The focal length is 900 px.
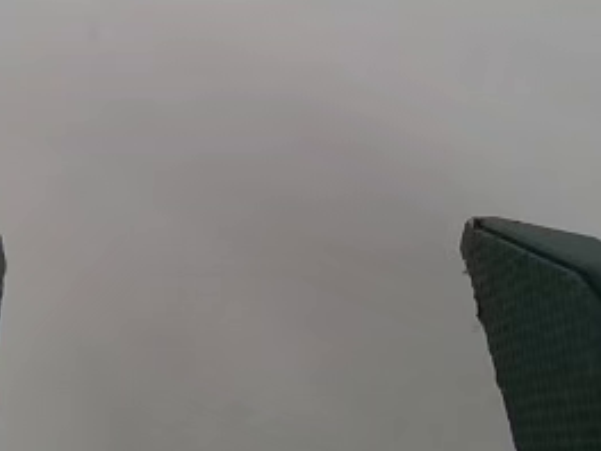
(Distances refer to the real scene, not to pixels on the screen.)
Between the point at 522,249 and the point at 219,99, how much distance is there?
5.02 inches

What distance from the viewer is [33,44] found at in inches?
8.84

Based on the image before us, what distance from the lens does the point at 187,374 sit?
0.16 metres

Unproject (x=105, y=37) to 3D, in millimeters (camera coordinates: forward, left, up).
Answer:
(228, 51, 49)

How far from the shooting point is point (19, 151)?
198mm

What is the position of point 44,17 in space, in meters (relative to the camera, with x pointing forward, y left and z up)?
(0.233, 0.069, 0.057)

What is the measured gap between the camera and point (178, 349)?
16.1 cm

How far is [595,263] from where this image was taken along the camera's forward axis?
0.271 feet

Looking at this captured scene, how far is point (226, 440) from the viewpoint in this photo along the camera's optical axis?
151 mm

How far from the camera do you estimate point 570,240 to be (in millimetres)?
95

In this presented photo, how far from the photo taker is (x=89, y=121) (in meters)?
0.20

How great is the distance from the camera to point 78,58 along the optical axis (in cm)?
22.2

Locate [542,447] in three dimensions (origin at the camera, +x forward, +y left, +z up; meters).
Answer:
(0.092, -0.023, -0.021)
